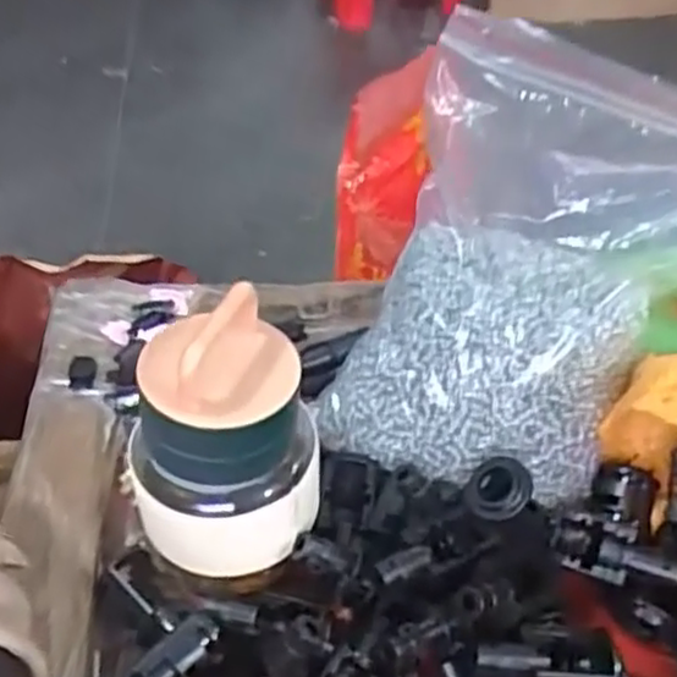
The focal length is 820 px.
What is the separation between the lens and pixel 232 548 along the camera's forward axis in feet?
1.060

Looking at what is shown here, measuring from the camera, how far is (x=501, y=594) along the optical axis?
1.025 ft

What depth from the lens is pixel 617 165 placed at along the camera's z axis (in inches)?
14.54

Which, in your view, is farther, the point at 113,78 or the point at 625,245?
the point at 113,78

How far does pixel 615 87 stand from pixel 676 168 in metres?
0.050

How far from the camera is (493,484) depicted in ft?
1.066

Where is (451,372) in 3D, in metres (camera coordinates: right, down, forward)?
(0.048, 0.014, 0.344)

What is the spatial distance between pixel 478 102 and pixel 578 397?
134mm

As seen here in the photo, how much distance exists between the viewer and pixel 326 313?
443mm

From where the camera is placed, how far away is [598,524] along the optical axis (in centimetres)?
34.5

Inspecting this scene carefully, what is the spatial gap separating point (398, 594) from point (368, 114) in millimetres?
531

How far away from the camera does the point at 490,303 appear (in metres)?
0.346

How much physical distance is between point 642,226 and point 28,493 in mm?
300

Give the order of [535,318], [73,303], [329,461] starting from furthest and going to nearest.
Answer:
[73,303] > [329,461] > [535,318]

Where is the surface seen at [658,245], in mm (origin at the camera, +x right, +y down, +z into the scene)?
(139, -41, 356)

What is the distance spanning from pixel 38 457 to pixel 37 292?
44.9 cm

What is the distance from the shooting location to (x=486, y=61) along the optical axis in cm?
34.2

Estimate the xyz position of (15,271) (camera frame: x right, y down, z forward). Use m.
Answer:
(-0.312, -0.064, 0.791)

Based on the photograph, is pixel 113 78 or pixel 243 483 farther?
pixel 113 78

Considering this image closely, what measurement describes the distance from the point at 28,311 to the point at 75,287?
351 millimetres

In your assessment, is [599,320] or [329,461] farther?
[329,461]

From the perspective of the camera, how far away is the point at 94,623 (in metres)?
0.345

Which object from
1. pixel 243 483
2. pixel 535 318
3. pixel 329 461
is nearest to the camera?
pixel 243 483
